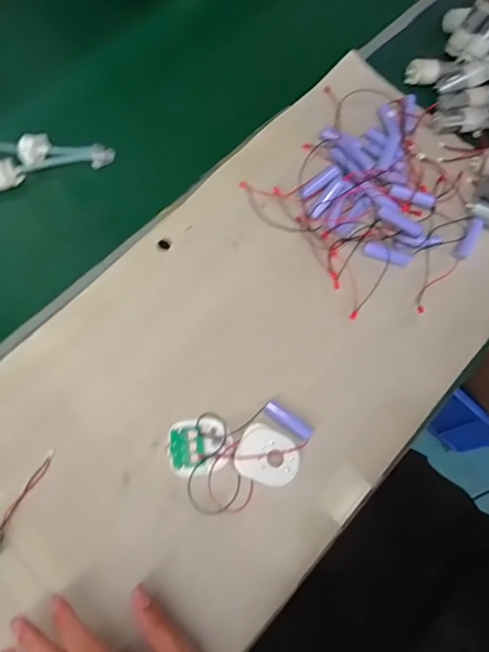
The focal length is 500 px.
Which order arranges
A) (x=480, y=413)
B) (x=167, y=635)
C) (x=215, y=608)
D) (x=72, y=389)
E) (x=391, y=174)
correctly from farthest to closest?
(x=480, y=413), (x=391, y=174), (x=72, y=389), (x=215, y=608), (x=167, y=635)

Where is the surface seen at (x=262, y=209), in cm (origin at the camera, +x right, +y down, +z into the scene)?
(2.0, -12.9, 55.5)

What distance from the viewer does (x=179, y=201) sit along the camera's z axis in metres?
0.542

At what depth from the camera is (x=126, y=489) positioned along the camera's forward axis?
17.54 inches

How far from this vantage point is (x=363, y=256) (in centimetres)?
53.1

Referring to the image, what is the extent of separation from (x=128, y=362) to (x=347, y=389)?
0.221m

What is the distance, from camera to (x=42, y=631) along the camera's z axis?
0.374 m

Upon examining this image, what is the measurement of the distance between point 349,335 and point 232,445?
0.169 metres

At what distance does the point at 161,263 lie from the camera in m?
0.524

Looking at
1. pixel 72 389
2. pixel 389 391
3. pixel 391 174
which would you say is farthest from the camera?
pixel 391 174

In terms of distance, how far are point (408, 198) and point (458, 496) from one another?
1.167 ft

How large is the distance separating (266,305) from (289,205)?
11.6 centimetres

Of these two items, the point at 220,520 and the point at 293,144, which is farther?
the point at 293,144

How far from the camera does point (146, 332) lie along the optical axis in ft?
1.650

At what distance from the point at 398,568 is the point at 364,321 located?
0.245m

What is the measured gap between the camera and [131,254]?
1.696 feet

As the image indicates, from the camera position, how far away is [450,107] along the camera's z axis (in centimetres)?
61.5

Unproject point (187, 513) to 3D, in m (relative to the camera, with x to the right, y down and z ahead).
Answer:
(-0.051, 0.166, 0.443)

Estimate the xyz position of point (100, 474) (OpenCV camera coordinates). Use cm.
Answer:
(-12.8, 13.2, 44.6)

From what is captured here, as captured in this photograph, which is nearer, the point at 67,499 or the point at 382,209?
the point at 67,499

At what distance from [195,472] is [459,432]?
3.260 feet

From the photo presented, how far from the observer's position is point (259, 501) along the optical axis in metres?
0.447

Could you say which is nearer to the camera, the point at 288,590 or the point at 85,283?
the point at 288,590
